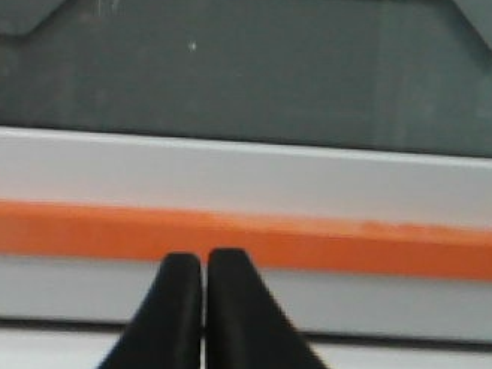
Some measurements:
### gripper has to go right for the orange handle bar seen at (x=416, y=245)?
yes

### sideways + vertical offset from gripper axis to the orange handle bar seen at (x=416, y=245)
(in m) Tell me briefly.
Shift 0.114 m to the right and 0.131 m down.

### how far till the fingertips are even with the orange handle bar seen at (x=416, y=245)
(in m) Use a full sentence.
The along-axis distance from the fingertips to the orange handle bar seen at (x=416, y=245) works out to 0.226 m.

